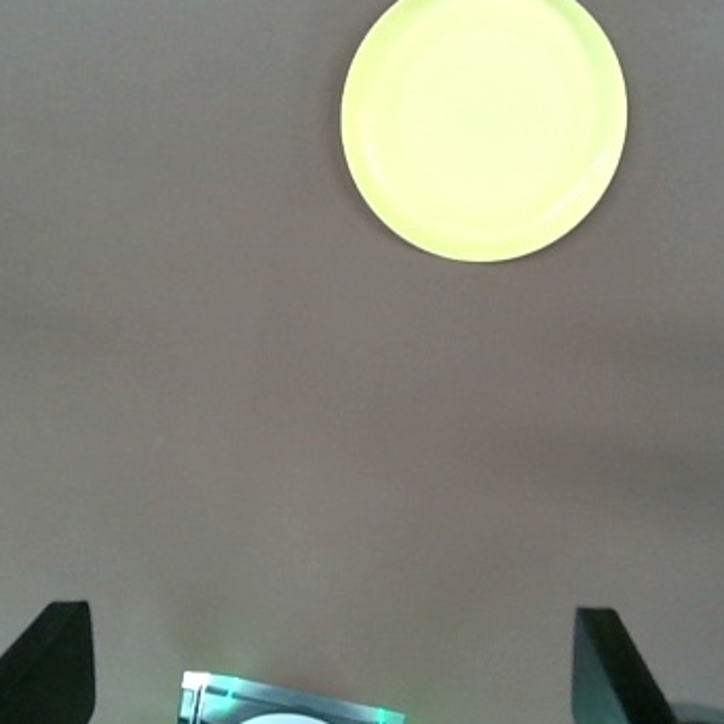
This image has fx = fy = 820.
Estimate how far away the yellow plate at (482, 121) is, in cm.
53.8
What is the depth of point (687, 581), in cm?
64.2
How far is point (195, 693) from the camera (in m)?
0.704
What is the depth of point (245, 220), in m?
0.576
